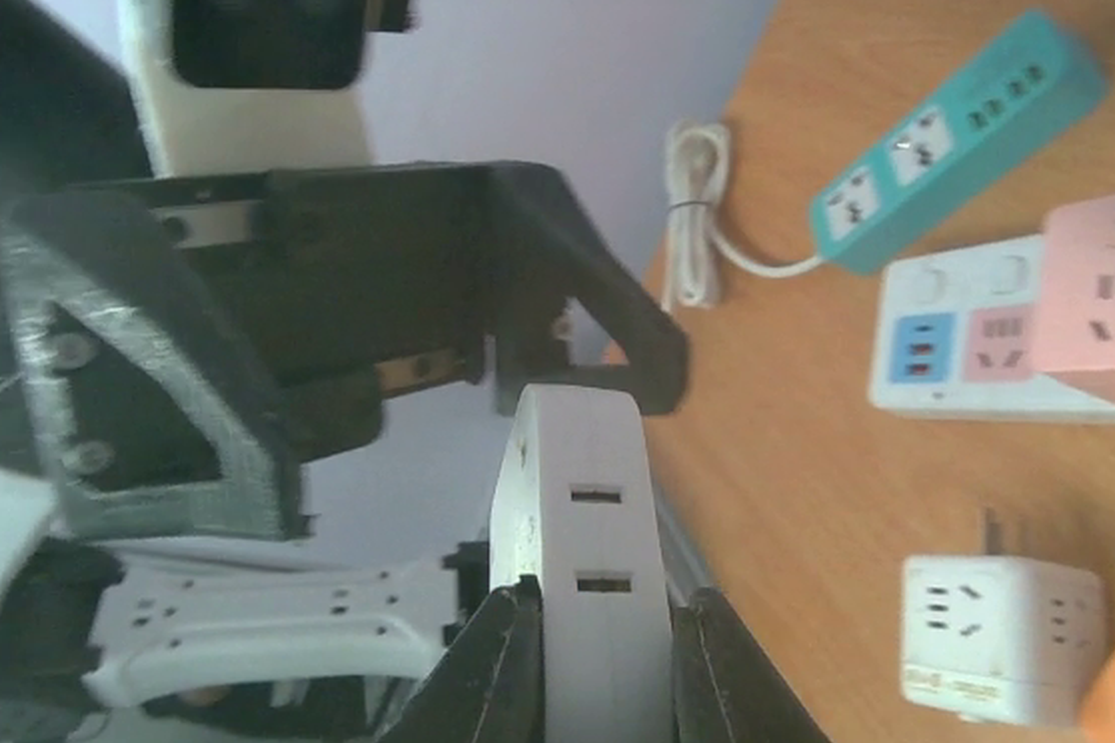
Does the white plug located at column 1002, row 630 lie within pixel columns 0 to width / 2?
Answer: no
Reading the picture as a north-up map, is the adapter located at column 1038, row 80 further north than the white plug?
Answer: yes
